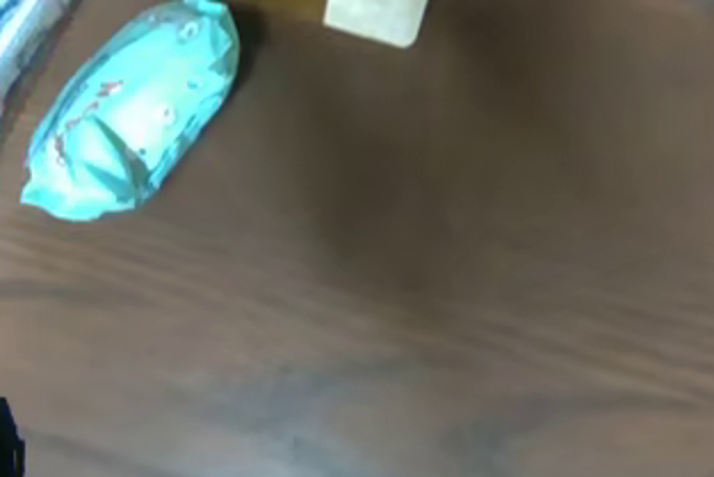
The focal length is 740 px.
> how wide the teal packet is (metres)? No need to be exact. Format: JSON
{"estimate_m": 0.06}
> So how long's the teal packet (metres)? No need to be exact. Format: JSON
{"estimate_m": 0.11}
